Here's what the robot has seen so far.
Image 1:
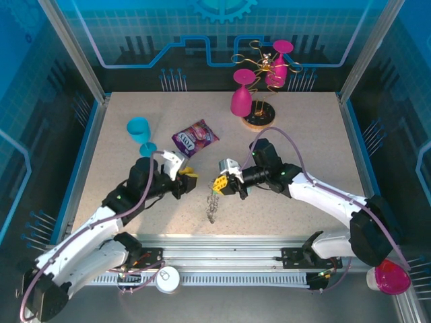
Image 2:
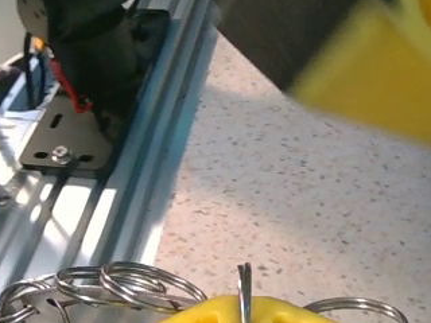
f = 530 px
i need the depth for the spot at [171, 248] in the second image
About 34 centimeters.
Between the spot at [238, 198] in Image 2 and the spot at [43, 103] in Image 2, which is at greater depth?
The spot at [43, 103] in Image 2 is deeper.
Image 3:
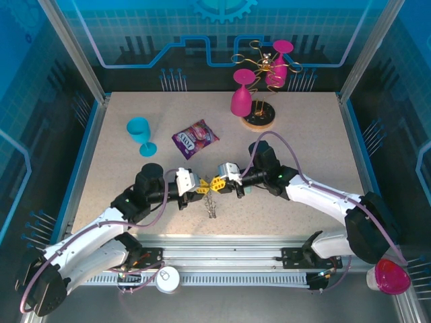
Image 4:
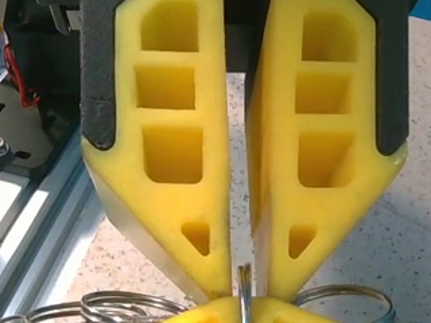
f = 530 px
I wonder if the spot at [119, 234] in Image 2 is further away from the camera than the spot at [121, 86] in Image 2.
no
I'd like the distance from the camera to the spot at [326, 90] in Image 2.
I'd estimate 11 centimeters.
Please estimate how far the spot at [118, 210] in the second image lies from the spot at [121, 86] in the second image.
Just about 11 centimeters.
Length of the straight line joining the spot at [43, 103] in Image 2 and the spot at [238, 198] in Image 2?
I'd say 19 centimeters.
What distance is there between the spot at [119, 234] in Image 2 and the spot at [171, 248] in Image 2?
It's about 4 centimeters.
